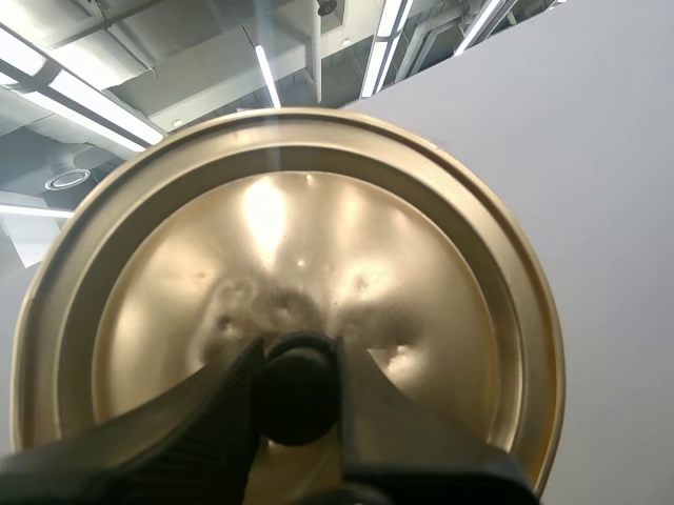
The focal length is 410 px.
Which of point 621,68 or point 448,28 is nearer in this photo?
point 621,68

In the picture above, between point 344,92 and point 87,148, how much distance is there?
2.078 meters

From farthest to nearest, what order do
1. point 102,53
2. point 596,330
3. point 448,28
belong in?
point 448,28
point 102,53
point 596,330

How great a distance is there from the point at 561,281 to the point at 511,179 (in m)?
0.120

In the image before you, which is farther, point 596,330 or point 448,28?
point 448,28

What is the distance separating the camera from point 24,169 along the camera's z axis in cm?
245.3

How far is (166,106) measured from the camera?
2.755 meters

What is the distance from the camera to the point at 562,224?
0.431 meters

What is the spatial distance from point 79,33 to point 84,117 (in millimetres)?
660

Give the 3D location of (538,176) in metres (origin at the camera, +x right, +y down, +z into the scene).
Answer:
(0.209, -0.079, 0.437)

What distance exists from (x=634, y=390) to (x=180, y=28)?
101.81 inches

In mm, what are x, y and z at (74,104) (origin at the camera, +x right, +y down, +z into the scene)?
(-1061, -571, 1590)

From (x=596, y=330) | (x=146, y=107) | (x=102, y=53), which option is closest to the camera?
(x=596, y=330)

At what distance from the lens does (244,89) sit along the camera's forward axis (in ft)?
9.686

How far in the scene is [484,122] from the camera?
1.462ft

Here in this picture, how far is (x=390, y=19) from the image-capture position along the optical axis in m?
2.325

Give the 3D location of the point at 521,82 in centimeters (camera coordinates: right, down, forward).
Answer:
(19.7, -18.6, 45.0)

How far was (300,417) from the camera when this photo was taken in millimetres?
111

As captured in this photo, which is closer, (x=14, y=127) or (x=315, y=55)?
(x=14, y=127)

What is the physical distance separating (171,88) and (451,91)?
2642 millimetres

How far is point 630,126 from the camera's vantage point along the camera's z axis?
0.438m

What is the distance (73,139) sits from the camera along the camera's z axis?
2425mm

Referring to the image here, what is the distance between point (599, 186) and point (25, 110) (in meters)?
2.596
